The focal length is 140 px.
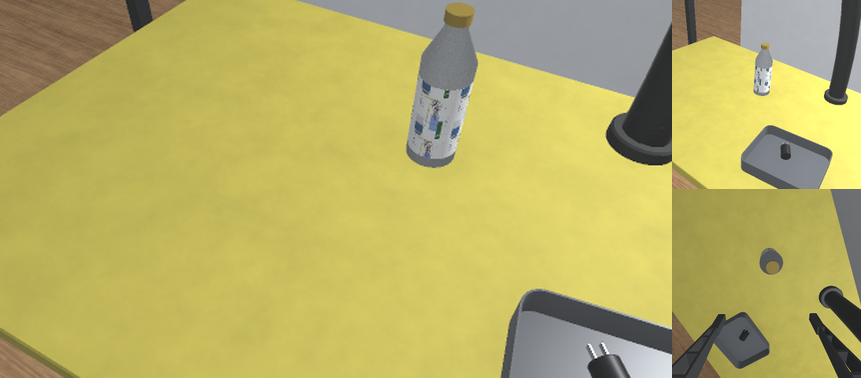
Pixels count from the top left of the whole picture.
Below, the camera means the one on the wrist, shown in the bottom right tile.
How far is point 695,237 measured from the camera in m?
0.469

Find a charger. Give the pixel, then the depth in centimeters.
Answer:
(744, 335), 55.9 centimeters

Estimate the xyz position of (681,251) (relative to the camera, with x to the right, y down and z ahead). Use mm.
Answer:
(-298, -113, 483)

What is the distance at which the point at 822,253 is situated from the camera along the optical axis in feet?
1.615

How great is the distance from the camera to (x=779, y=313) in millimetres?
566

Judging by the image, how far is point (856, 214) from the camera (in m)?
0.706

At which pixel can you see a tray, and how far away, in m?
[739,348], 0.612 m

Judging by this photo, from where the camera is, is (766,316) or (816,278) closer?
(816,278)

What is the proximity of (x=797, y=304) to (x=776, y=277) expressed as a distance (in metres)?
0.141

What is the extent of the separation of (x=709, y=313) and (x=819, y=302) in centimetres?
44.7

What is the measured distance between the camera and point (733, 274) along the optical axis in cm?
51.2

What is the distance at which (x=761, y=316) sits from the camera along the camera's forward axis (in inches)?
22.37

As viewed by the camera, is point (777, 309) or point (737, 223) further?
point (777, 309)

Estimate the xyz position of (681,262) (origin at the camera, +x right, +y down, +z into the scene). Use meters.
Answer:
(-0.305, -0.074, 0.495)

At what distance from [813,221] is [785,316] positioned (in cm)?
37.5

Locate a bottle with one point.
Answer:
[771,264]

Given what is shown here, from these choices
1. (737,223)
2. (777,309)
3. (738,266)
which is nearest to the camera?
(737,223)

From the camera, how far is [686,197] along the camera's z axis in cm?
43.1

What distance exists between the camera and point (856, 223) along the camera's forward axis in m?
0.738

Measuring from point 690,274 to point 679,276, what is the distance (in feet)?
0.130
